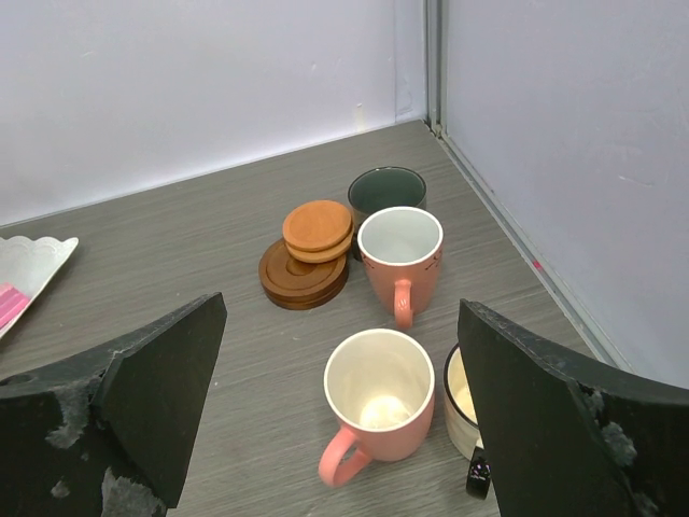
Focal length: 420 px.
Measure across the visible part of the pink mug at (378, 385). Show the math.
Actual span ≈ 10.1 cm
Endpoints: (374, 459), (382, 328)
Apparent span = √((382 - 374)² + (459 - 328)²) = 131 px
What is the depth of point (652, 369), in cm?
38.9
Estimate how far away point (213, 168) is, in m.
0.749
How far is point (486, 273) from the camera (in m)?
0.494
